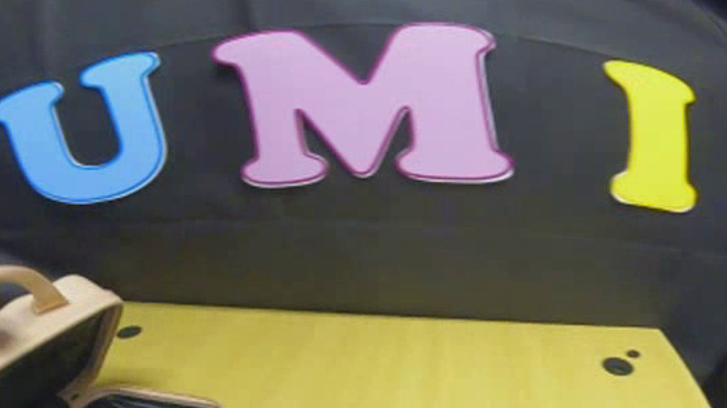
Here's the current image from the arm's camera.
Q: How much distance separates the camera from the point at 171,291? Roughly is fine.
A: Close to 28 inches.
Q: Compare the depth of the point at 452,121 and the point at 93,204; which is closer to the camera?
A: The point at 452,121, I think.
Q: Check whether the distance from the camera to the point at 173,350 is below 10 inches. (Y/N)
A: N
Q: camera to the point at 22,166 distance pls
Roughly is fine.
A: It's about 23 inches away.
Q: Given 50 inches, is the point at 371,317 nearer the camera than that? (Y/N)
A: Y
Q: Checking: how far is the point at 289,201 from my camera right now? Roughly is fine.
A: 24 inches or so.
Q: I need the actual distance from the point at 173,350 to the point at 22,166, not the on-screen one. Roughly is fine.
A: That's roughly 20 inches.
